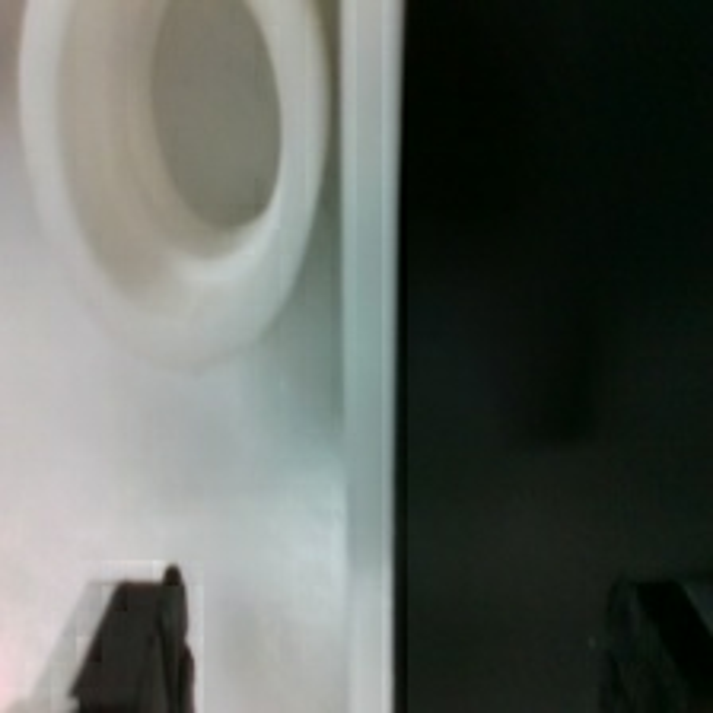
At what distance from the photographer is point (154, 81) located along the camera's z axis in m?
0.079

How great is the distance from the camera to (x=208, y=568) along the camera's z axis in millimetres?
99

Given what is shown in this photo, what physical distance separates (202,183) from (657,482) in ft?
0.303

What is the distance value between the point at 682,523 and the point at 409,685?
6.0cm

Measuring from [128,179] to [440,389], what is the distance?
58 millimetres

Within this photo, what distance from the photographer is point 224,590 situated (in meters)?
0.100

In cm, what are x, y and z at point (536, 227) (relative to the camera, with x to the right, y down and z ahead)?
(3.1, -1.2, 8.9)

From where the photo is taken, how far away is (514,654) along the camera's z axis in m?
0.109

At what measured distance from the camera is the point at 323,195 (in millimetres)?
84

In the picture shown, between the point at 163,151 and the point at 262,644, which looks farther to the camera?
the point at 262,644

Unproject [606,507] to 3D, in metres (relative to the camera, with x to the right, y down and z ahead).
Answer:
(0.049, 0.018, 0.102)

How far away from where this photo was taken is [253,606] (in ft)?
0.330

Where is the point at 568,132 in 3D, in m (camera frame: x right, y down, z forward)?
(0.035, -0.021, 0.086)

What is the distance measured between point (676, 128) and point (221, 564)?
9.4 cm

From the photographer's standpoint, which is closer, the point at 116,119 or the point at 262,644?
the point at 116,119

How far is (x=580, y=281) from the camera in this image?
0.300 feet

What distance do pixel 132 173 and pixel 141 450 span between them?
29mm

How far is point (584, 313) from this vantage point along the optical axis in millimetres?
93

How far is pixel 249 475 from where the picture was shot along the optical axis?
0.094 metres
